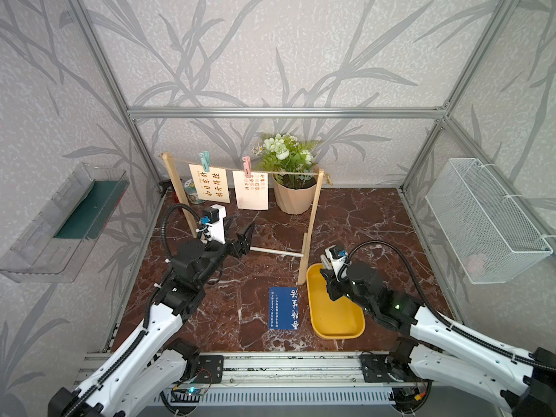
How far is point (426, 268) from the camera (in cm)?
96.4
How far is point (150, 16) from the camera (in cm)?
74.6
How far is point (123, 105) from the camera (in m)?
0.924
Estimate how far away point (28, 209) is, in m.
0.600
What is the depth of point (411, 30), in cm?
78.3
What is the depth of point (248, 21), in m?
0.763
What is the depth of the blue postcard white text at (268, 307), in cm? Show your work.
Real size: about 13.6 cm
Edge pixels: (268, 328), (269, 286)
Size in pixels = sqrt((269 - 268)^2 + (328 - 286)^2) = 42 px
Focal length: about 260 px
Depth = focal length * real size / size in pixels = 260 * 13.6 / 42 = 84.2 cm
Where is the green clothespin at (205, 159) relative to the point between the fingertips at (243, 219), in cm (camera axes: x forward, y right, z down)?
-5.2, -9.0, -15.4
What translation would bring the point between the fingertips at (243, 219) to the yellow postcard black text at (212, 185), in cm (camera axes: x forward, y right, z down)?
3.3, -9.2, -9.6
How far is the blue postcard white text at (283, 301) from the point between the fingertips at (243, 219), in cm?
36.0
